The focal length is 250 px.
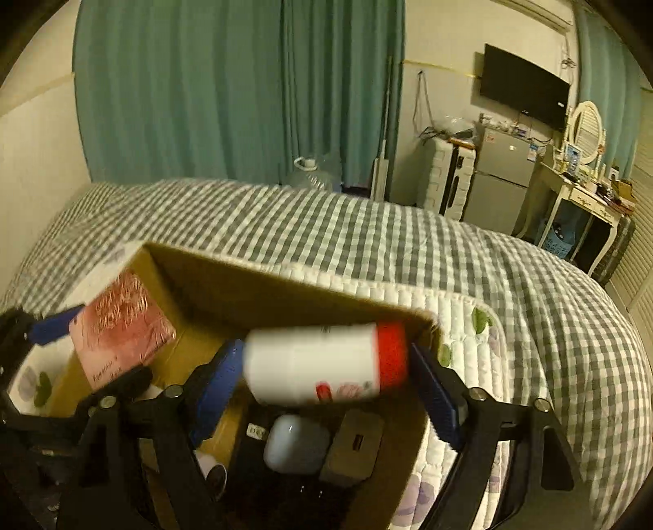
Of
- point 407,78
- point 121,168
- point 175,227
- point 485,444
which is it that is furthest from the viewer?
point 407,78

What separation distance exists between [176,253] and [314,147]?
2047mm

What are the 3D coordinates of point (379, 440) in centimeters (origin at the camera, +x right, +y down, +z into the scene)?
(3.4, 10.7, 13.4)

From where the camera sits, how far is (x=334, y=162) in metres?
1.827

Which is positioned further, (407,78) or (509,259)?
(407,78)

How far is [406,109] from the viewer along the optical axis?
4.869 feet

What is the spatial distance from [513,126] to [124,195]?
6.501ft

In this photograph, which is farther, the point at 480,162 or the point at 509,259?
the point at 480,162

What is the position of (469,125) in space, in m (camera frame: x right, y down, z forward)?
(0.878, -0.908, 1.160)

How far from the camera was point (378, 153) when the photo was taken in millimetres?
1816

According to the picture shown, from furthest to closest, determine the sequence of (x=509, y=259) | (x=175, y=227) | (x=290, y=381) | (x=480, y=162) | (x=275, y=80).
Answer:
(x=275, y=80), (x=480, y=162), (x=175, y=227), (x=509, y=259), (x=290, y=381)

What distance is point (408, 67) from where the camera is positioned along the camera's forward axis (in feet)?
4.160

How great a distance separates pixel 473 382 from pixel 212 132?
4.864 ft

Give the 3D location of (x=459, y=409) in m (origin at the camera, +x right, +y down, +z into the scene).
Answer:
(0.042, 0.042, 0.062)

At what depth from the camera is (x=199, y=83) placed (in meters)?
0.881

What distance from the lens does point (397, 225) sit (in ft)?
1.120

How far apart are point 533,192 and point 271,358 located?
2.069 m

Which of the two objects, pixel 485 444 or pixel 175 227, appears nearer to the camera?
pixel 485 444

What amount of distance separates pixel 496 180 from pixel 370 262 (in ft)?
4.882

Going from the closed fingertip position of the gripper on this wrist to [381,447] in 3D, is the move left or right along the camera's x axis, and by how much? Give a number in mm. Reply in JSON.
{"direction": "right", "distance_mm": 34}

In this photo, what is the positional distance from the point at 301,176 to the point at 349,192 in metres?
0.800

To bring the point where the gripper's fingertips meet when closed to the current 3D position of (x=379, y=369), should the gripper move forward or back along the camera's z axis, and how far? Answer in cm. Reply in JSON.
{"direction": "back", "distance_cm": 3.7}

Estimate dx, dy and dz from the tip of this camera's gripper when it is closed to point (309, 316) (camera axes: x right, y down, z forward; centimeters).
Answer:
(-1.2, -0.9, 3.4)

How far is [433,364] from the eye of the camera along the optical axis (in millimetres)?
88

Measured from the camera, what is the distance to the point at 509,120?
46.65 inches

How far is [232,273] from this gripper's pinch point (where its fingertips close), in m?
0.077

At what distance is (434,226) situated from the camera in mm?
347
